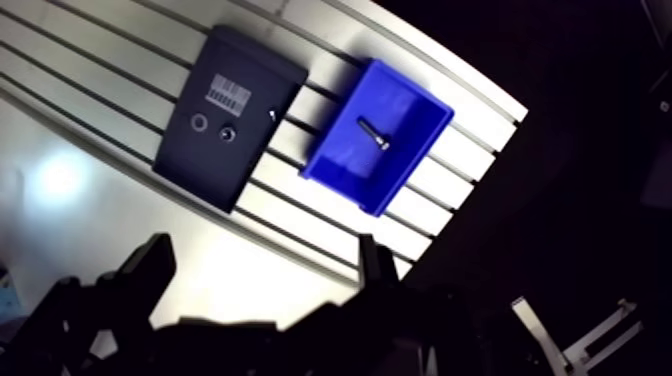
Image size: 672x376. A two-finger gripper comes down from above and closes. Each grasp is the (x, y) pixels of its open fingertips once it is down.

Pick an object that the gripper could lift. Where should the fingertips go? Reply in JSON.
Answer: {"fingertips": [[340, 80], [361, 107]]}

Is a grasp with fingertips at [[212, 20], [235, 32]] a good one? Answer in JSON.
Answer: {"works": false, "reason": "finger_hits_object"}

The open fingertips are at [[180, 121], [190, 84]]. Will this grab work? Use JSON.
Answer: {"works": false, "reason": "too_narrow"}

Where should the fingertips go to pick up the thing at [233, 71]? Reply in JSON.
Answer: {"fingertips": [[176, 94], [197, 105]]}

